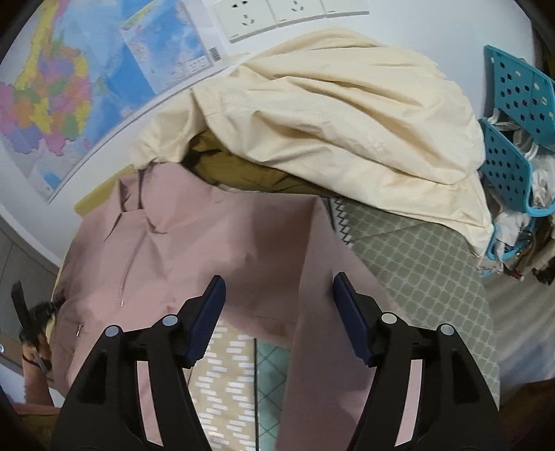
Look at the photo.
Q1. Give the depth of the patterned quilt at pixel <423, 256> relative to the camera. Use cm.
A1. Around 16.4 centimetres.

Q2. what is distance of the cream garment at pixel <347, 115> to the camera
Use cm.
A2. Estimated at 16.0 centimetres.

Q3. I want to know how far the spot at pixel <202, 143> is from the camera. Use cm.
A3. Estimated at 23.9 centimetres.

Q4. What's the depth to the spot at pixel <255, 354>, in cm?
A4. Around 16.3 centimetres.

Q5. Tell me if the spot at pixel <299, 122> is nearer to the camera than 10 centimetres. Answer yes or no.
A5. no

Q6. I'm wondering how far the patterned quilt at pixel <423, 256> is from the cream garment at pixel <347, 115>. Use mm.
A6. approx 145 millimetres

